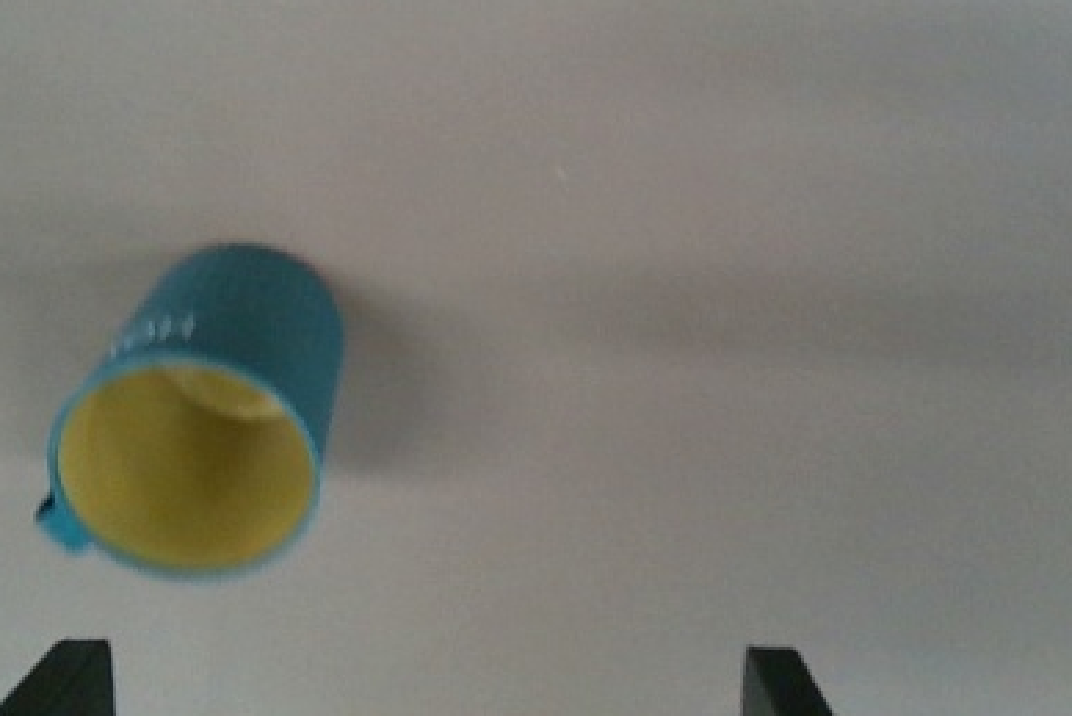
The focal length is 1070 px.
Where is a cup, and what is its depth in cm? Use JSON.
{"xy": [186, 454], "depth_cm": 39.7}
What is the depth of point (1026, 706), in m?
0.49
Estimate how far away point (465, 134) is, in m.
0.38
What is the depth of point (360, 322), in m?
0.41
